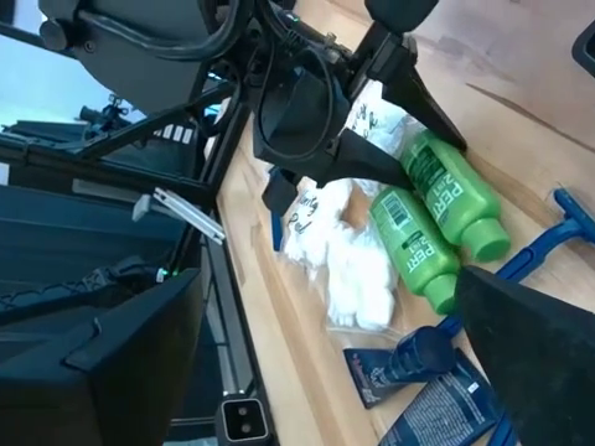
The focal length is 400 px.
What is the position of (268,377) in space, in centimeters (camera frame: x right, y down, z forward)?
(-3.2, 17.0, 44.8)

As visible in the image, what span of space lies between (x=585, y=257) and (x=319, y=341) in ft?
0.780

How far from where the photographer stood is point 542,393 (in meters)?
0.076

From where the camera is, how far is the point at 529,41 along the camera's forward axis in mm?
242

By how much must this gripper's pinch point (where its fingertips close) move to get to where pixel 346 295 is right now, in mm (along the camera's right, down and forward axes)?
(26, 38, 205)

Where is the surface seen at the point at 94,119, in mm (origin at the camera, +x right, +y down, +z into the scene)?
(-875, -447, 1746)

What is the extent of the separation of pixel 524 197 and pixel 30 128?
4.189 meters

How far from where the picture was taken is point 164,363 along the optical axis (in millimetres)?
82

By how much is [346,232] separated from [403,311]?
3.29 inches

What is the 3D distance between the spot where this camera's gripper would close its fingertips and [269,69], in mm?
149

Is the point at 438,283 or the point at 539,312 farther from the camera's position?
the point at 438,283

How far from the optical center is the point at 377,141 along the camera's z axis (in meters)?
0.317

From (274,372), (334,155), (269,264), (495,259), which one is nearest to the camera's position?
(495,259)

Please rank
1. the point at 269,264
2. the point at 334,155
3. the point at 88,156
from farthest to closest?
the point at 88,156 > the point at 269,264 > the point at 334,155

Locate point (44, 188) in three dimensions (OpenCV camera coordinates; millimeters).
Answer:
(-1960, -263, 3126)

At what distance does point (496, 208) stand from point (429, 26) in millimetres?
176

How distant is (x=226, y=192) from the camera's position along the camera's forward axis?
0.699 metres

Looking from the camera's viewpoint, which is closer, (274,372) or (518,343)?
(518,343)

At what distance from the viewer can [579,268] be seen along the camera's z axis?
0.196 metres

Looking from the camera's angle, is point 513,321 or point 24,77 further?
point 24,77

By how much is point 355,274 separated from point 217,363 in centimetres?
265.1

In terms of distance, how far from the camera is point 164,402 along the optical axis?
82mm

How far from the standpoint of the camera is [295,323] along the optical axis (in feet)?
1.374

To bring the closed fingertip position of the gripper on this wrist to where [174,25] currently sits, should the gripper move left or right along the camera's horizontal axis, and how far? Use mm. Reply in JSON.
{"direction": "left", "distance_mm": 64}

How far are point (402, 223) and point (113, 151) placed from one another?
0.530 meters

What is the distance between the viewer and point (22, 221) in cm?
290.5

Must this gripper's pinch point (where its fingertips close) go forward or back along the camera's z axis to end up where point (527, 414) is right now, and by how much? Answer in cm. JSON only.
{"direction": "back", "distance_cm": 2.9}
